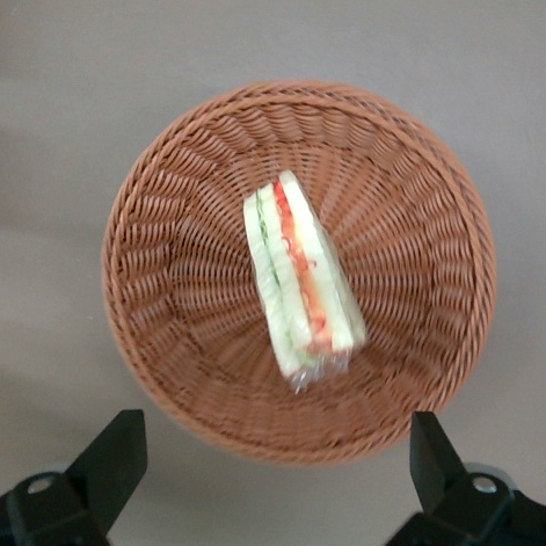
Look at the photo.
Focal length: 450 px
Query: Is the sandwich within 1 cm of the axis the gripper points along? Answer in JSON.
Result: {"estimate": false}
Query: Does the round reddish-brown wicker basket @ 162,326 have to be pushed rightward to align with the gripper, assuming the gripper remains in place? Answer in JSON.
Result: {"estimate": true}
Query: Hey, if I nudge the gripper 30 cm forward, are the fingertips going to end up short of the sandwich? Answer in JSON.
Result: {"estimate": false}
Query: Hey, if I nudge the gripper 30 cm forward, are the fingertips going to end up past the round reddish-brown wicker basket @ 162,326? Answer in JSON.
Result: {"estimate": true}
